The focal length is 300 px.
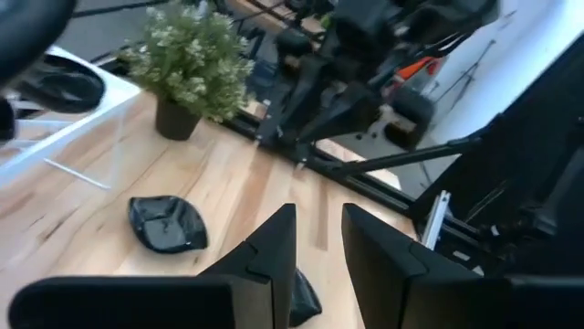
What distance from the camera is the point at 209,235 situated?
42.2 cm

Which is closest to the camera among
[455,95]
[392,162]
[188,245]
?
[188,245]

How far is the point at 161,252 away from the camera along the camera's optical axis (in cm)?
35.6

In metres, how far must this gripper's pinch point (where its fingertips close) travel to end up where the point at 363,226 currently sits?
0.027

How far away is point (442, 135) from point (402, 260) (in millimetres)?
4365

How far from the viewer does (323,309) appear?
41.8 centimetres

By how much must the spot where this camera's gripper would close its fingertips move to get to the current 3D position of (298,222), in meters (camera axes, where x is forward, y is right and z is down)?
(0.421, -0.001, 0.079)

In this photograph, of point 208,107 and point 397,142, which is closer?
point 397,142

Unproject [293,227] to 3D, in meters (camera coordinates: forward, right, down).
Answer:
(0.090, 0.000, 0.018)

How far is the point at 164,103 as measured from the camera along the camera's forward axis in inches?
19.07

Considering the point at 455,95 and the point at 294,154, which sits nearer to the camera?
the point at 294,154

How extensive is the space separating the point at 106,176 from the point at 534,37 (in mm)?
4383

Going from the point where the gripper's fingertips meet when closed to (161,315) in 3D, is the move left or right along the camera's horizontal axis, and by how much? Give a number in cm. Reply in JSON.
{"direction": "left", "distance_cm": 2.7}

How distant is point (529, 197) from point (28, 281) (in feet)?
3.042

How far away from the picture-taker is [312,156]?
27.06 inches

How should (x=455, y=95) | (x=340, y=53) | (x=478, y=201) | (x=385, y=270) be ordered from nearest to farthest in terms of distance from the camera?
(x=385, y=270) → (x=340, y=53) → (x=478, y=201) → (x=455, y=95)

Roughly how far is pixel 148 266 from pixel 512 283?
0.385 metres

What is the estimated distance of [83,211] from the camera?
0.360 m

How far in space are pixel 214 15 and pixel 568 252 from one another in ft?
2.999

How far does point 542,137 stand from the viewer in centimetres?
59.3

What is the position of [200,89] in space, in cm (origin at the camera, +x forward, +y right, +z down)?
(42.0, -13.3, -11.2)

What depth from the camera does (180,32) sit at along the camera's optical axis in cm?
40.7

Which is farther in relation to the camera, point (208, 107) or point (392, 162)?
point (392, 162)

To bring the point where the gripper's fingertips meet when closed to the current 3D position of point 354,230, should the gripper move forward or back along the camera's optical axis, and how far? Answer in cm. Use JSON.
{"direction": "back", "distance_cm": 2.0}

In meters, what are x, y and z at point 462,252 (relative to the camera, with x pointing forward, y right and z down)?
(0.762, 0.437, 0.220)

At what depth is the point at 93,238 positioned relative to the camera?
1.122 feet

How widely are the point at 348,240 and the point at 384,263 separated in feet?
0.091
